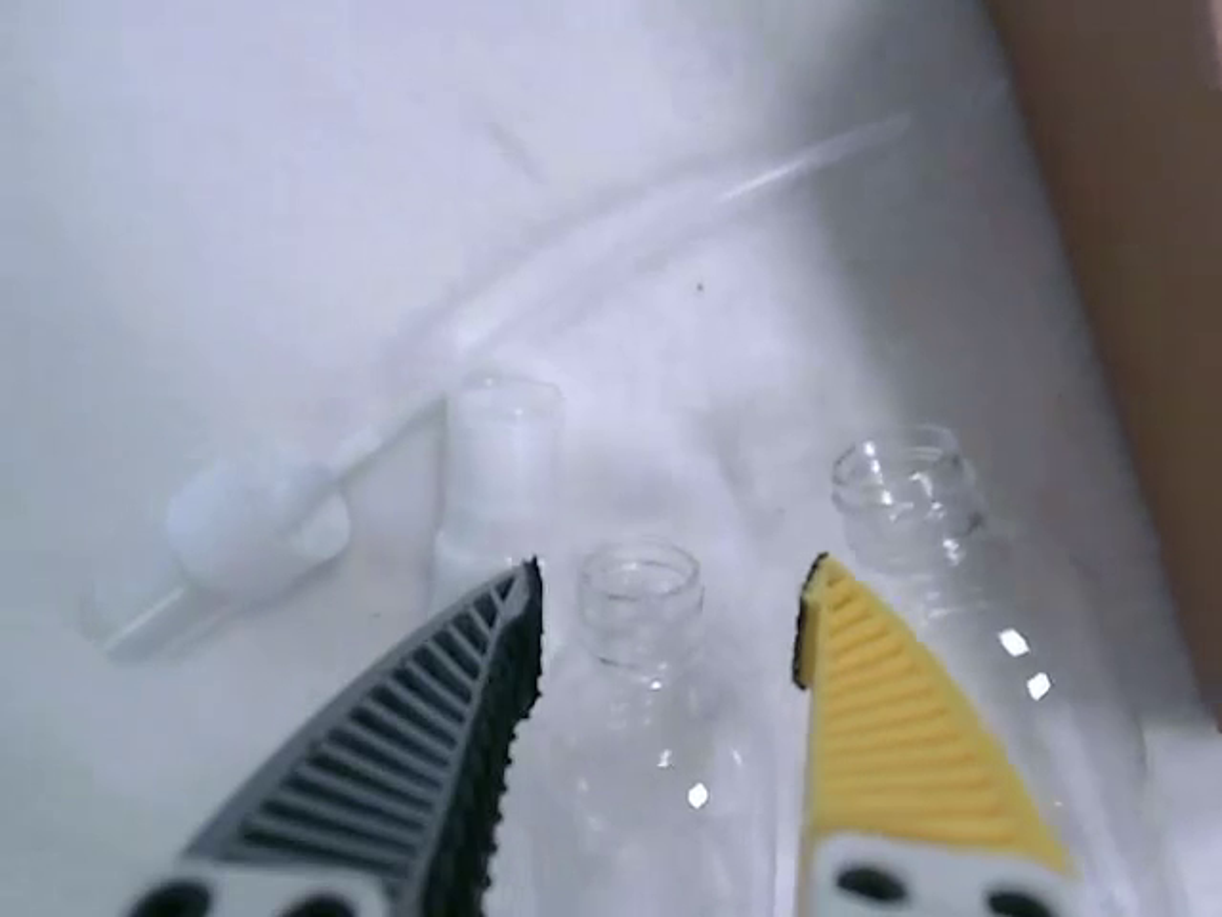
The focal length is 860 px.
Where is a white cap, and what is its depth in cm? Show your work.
Location: (501, 430)
Edge pixels: (443, 486), (555, 496)
Size in the image = sqrt((555 - 443)^2 + (496 - 486)^2) = 112 px
Physical size ≈ 1.9 cm
Distance = focal length * physical size / size in the image = 860 * 1.9 / 112 = 14.6 cm
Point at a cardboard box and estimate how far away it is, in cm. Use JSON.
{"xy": [1127, 230], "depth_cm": 11.7}
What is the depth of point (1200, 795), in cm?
16.9
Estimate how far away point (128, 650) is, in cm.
16.1
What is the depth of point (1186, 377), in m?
0.119
